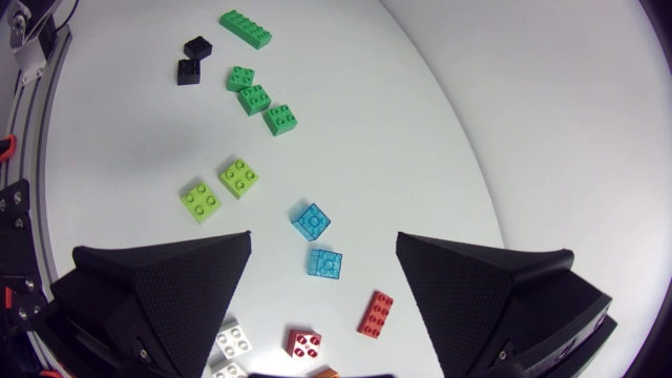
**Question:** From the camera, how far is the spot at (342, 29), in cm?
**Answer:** 47.3 cm.

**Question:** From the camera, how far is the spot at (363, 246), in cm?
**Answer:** 31.4 cm.

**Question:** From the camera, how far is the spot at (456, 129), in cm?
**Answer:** 56.9 cm.

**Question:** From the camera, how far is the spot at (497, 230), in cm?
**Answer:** 53.7 cm.

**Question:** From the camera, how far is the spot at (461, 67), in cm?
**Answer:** 55.3 cm.

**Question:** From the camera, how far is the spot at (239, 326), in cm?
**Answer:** 19.3 cm.

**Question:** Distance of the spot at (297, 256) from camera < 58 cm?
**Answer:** Yes

